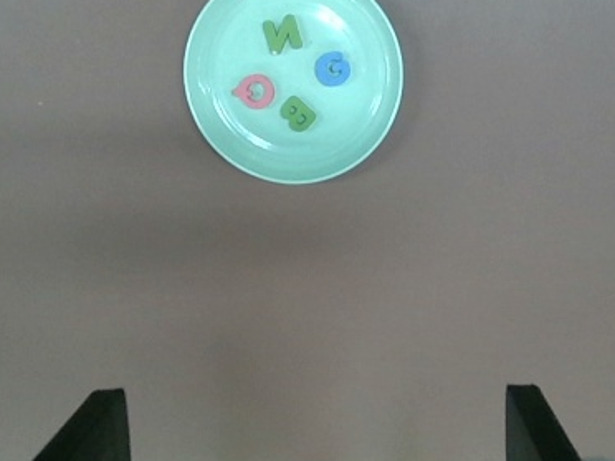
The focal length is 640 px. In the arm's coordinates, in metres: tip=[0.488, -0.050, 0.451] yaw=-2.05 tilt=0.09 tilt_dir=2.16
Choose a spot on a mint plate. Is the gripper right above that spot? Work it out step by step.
Mint plate: at (361, 121)
Where the gripper would land: (362, 137)
Gap right in the picture ≈ -0.002 m
Gap up in the picture ≈ 0.015 m
Picture right, in the arm's axes = (cos(yaw), sin(yaw)) = (cos(-2.05), sin(-2.05)) = (-0.461, -0.887)
Picture up, in the arm's axes = (-sin(yaw), cos(yaw)) = (0.887, -0.461)
Move = gap right × picture right + gap up × picture up = -0.002 × (-0.461, -0.887) + 0.015 × (0.887, -0.461) = (0.014, -0.005) m
New position = tip + move = (0.488, -0.050) + (0.014, -0.005) = (0.502, -0.055) m
Distance to move = √(0.014² + (-0.005)²) = 0.015 m
Lined up (within 0.02 m)? 0.015 < 0.02, so yes
